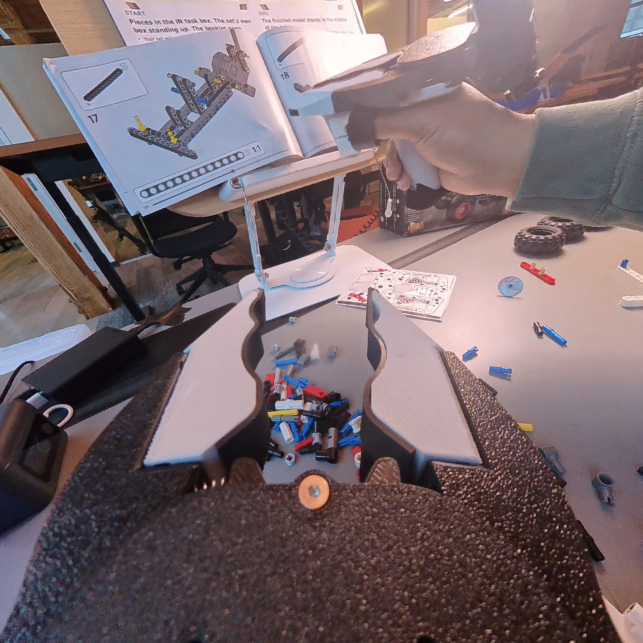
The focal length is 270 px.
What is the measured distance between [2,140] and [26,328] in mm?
1684

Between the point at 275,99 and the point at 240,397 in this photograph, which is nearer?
the point at 240,397

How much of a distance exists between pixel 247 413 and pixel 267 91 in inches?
13.41

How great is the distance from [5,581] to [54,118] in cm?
386.8

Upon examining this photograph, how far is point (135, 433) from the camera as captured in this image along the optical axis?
0.219 ft

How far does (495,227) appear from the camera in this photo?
18.58 inches

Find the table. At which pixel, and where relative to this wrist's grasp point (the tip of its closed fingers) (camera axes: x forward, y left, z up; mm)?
[522,400], offset (55, -155, -75)

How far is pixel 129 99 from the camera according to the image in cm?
23.8

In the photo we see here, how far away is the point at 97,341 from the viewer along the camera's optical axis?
33.8cm

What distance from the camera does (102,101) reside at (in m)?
0.23

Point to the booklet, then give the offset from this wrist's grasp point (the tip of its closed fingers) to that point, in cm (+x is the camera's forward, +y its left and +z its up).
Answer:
(182,114), offset (10.0, 13.1, 17.9)

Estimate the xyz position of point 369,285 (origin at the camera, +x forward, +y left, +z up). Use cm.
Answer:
(37.8, -6.7, 5.0)

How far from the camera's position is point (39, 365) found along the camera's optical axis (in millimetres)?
373

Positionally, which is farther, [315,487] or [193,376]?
[193,376]

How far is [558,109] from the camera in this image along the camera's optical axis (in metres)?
0.18

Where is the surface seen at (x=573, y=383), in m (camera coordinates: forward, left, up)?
(0.211, -0.197, -0.049)

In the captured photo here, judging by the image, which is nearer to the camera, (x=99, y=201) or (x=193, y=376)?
(x=193, y=376)

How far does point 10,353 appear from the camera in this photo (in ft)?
3.03

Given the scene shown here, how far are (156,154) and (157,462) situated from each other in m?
0.29
